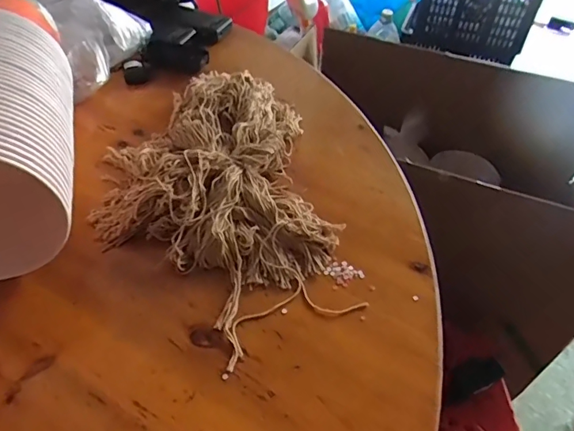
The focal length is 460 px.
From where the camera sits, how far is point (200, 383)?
41.2 cm

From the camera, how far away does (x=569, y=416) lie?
114.7cm

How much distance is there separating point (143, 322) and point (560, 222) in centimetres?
60.5

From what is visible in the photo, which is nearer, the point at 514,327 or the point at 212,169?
the point at 212,169

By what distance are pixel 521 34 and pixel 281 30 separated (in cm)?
112.4

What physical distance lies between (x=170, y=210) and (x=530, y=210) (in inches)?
21.09

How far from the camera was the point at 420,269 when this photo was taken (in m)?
0.510

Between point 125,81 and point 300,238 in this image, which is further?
point 125,81

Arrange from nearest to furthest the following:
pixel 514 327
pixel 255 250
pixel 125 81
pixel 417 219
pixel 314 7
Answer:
pixel 255 250 < pixel 417 219 < pixel 125 81 < pixel 514 327 < pixel 314 7

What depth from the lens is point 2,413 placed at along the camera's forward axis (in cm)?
38.8

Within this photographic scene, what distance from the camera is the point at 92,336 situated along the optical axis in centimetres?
44.0

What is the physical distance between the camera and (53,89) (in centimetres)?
51.8

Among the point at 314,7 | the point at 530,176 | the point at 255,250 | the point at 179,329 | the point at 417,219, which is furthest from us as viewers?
the point at 314,7

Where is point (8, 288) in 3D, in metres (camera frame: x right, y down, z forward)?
(-0.285, 0.075, 0.478)

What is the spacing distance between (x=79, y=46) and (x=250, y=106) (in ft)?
0.936

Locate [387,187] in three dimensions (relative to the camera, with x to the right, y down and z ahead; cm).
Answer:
(13.1, -3.7, 60.0)

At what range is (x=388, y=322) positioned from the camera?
462 millimetres

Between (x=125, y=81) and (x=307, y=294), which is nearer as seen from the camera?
(x=307, y=294)

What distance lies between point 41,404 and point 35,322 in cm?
8.5

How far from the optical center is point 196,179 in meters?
0.532

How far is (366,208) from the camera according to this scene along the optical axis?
57.1 centimetres

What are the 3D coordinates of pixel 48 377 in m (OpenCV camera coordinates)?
(-0.210, 0.143, 0.411)

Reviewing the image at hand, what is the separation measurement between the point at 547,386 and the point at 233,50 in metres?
1.174
